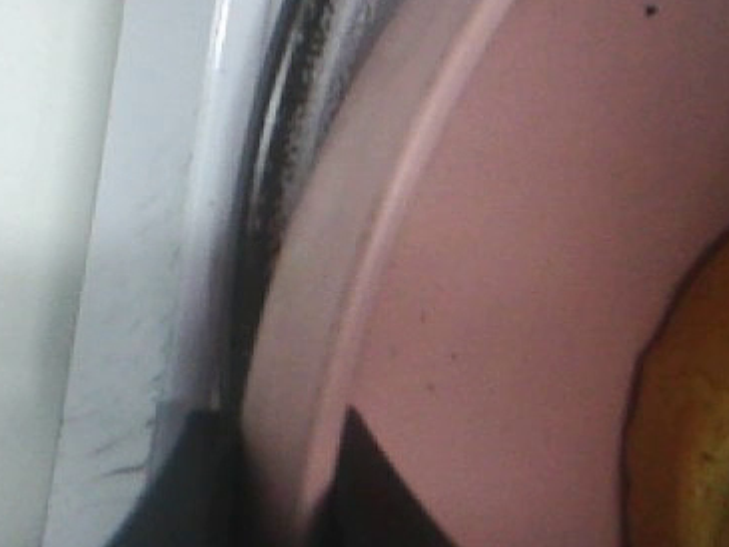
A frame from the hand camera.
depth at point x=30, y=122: 16.2 centimetres.
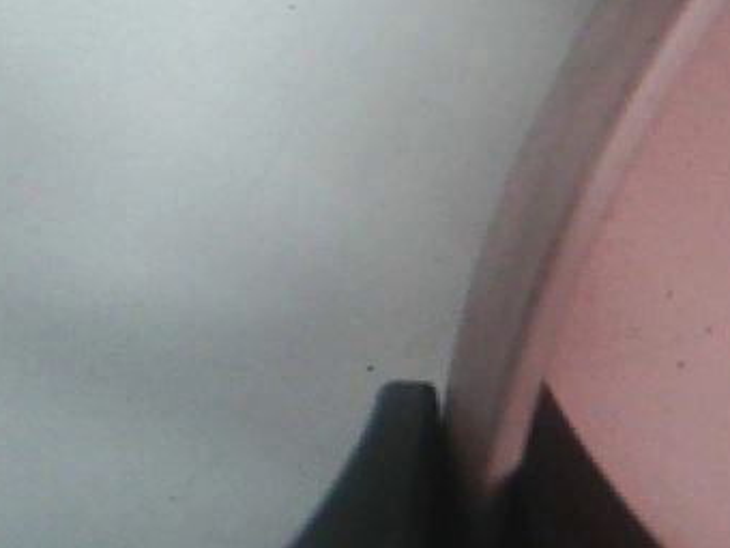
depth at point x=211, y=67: 18.2 centimetres.
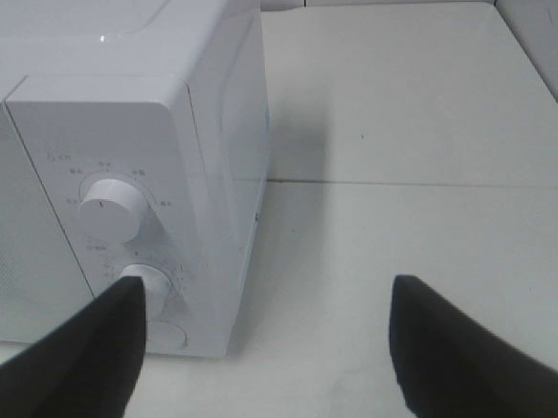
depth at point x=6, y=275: 36.1 centimetres.
